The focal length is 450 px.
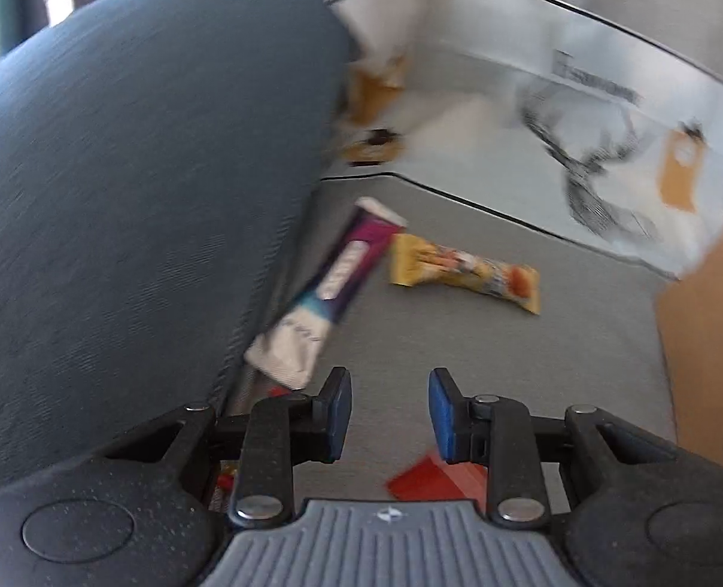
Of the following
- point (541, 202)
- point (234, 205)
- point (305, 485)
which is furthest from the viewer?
point (541, 202)

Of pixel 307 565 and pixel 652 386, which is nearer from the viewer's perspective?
pixel 307 565

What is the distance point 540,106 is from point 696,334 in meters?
0.304

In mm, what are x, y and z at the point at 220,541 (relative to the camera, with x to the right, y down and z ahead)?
(-21, 37, 56)

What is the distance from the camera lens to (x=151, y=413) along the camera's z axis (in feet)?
0.441

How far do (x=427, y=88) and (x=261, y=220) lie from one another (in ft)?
1.022

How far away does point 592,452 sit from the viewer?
71 millimetres

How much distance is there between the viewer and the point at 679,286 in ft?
1.047

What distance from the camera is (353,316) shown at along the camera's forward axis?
299mm

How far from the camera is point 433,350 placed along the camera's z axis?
292mm

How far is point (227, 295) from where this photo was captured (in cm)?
19.9

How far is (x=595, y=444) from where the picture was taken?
7.4 cm

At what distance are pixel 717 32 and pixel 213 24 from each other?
556 mm

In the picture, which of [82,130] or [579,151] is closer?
[82,130]

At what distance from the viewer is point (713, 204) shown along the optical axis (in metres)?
0.458

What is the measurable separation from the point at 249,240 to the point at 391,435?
5.41 inches

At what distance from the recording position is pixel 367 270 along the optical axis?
0.315 meters

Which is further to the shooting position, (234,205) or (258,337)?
(258,337)

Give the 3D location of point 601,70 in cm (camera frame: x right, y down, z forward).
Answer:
(27.4, -25.5, 41.1)

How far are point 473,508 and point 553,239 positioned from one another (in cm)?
36.2

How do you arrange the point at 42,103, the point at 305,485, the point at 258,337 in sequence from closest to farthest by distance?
the point at 42,103
the point at 305,485
the point at 258,337

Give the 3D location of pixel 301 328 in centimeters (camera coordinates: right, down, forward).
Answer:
(-3.8, 2.2, 27.9)

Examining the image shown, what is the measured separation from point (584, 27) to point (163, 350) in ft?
1.649
